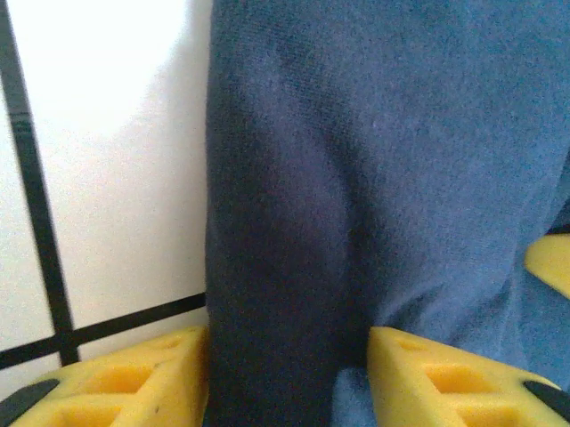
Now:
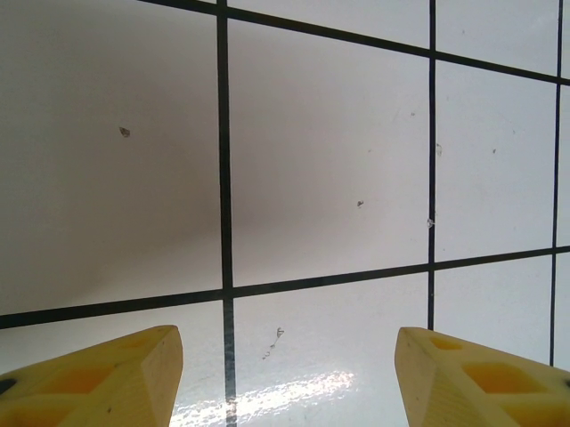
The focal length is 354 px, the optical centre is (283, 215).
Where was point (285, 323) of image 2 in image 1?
hidden
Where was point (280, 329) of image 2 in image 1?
hidden
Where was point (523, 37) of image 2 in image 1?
out of view
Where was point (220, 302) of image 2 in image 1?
[56, 357]
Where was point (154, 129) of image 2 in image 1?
out of view
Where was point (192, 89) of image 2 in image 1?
out of view
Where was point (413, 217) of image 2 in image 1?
hidden
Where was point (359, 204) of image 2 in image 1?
hidden
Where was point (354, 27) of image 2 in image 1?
out of view
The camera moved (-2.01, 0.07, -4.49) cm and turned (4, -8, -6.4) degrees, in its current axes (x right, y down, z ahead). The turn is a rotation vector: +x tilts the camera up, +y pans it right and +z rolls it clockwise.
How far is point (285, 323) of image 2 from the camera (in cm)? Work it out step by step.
In image 1: hidden, so can't triangulate
Estimated depth ~ 13.7 cm
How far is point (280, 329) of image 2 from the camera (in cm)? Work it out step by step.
In image 1: hidden, so can't triangulate
Estimated depth ~ 13.6 cm
